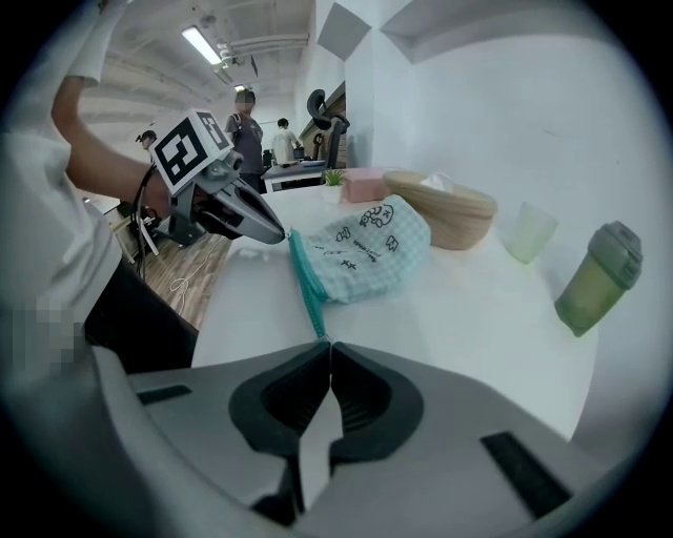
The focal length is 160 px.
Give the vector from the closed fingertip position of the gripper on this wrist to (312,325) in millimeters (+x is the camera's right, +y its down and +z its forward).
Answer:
(-14, 3, 35)

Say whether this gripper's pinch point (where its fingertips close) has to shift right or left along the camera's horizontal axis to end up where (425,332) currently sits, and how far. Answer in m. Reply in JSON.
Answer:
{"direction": "right", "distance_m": 0.091}

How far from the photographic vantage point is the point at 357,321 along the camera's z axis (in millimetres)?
144

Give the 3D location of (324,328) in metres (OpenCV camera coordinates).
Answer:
(-0.010, 0.057, 0.136)

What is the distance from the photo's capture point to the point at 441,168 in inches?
19.60

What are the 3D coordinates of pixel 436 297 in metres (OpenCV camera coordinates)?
(0.115, 0.037, 0.159)

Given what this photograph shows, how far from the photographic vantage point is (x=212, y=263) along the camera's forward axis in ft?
4.541

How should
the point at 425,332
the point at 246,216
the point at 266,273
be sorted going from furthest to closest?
1. the point at 266,273
2. the point at 246,216
3. the point at 425,332

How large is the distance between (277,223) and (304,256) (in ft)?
0.221

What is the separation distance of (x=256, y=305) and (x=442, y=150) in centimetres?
75.9

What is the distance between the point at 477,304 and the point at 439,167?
2.029 feet

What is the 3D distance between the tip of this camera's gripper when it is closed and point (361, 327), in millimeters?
45

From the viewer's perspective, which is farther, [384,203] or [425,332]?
[384,203]

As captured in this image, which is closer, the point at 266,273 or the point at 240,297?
the point at 240,297

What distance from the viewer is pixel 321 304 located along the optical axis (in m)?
0.160

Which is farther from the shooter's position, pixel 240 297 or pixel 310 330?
pixel 240 297

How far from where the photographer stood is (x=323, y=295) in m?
0.159

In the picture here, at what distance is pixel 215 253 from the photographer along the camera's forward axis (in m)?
1.506

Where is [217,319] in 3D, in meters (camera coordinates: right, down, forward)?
(-0.128, 0.060, 0.144)

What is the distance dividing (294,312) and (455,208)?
0.241 meters

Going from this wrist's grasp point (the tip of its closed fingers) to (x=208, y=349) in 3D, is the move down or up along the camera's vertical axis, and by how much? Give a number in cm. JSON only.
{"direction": "down", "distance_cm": 2.9}

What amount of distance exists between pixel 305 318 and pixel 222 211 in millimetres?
157

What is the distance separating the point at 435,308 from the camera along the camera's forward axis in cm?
14.8

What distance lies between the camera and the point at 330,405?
10.5 centimetres

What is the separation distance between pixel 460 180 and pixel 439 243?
0.435 m

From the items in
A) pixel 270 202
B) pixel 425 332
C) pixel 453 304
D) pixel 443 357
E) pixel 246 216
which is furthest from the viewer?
pixel 270 202

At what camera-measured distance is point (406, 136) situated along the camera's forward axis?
57.7cm
